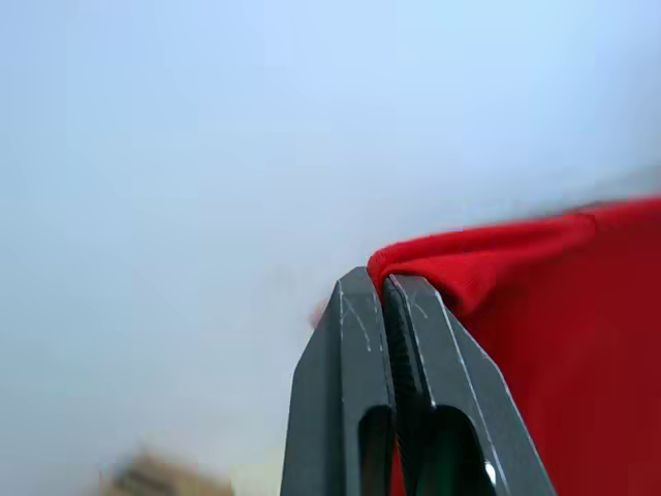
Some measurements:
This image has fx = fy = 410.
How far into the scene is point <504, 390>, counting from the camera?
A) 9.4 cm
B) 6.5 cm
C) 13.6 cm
B
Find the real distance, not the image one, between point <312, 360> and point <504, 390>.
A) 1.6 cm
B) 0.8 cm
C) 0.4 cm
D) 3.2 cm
D
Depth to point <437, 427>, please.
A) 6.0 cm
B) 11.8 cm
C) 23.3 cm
A
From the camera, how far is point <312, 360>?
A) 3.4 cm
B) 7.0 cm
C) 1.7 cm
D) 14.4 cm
B
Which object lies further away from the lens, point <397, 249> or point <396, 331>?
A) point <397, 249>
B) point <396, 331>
A
